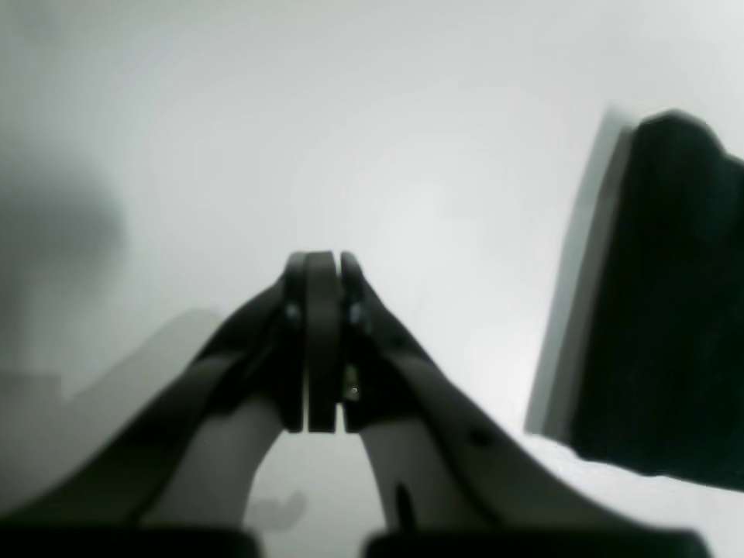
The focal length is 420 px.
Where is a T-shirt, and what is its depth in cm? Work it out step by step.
Location: (690, 309)
Opposite edges: (684, 478), (739, 161)
Size in pixels = √((739 - 684)² + (478 - 161)²) = 322 px
Real size ≈ 17.3 cm
Distance = focal length · real size / size in pixels = 420 · 17.3 / 322 = 22.6 cm
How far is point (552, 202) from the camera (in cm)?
21.5
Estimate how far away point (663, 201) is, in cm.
21.8
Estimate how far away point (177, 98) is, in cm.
18.9
